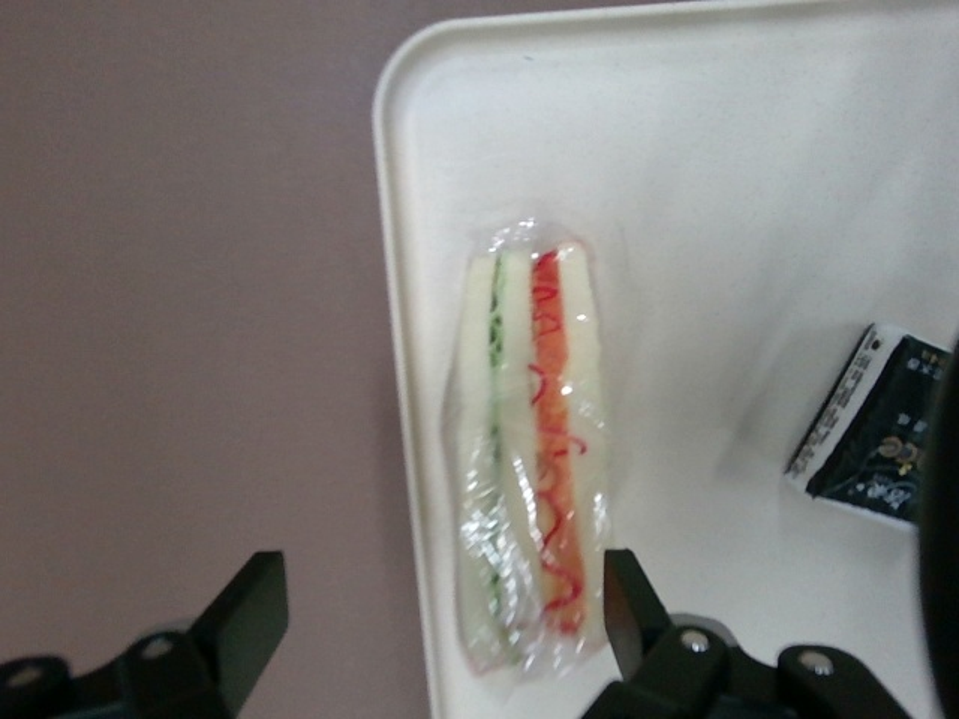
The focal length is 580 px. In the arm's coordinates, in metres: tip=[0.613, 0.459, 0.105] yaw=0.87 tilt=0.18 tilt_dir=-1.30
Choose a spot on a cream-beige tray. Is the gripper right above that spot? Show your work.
Cream-beige tray: pixel (719, 180)
Spot straight below the gripper: (479, 449)
Offset right in the picture ~ 0.091 m
Offset up in the picture ~ 0.098 m
Picture right, in the arm's axes = (cos(yaw), sin(yaw)) = (cos(0.87), sin(0.87)) = (0.645, 0.764)
Picture up, in the arm's axes = (-sin(yaw), cos(yaw)) = (-0.764, 0.645)
Move = offset right * picture right + offset up * picture up = 0.091 * (0.645, 0.764) + 0.098 * (-0.764, 0.645) = (-0.016, 0.133) m
Target = tip + move = (0.613, 0.459) + (-0.016, 0.133) = (0.597, 0.592) m
Distance to move = sqrt((-0.016)**2 + 0.133**2) = 0.134 m
Lined up (within 0.02 m)? 0.134 >= 0.02, so no
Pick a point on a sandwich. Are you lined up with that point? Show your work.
Sandwich: pixel (535, 457)
Spot straight below the gripper: (479, 449)
Offset right in the picture ~ 0.021 m
Offset up in the picture ~ 0.000 m
Picture right, in the arm's axes = (cos(yaw), sin(yaw)) = (cos(0.87), sin(0.87)) = (0.645, 0.764)
Picture up, in the arm's axes = (-sin(yaw), cos(yaw)) = (-0.764, 0.645)
Move = offset right * picture right + offset up * picture up = 0.021 * (0.645, 0.764) + 0.000 * (-0.764, 0.645) = (0.014, 0.016) m
Target = tip + move = (0.613, 0.459) + (0.014, 0.016) = (0.627, 0.475) m
Distance to move = sqrt(0.014**2 + 0.016**2) = 0.021 m
Lined up (within 0.02 m)? 0.021 >= 0.02, so no
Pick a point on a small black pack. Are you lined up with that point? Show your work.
Small black pack: pixel (877, 427)
Spot straight below the gripper: (479, 449)
Offset right in the picture ~ 0.150 m
Offset up in the picture ~ 0.007 m
Picture right, in the arm's axes = (cos(yaw), sin(yaw)) = (cos(0.87), sin(0.87)) = (0.645, 0.764)
Picture up, in the arm's axes = (-sin(yaw), cos(yaw)) = (-0.764, 0.645)
Move = offset right * picture right + offset up * picture up = 0.150 * (0.645, 0.764) + 0.007 * (-0.764, 0.645) = (0.091, 0.119) m
Target = tip + move = (0.613, 0.459) + (0.091, 0.119) = (0.704, 0.578) m
Distance to move = sqrt(0.091**2 + 0.119**2) = 0.150 m
Lined up (within 0.02 m)? 0.150 >= 0.02, so no
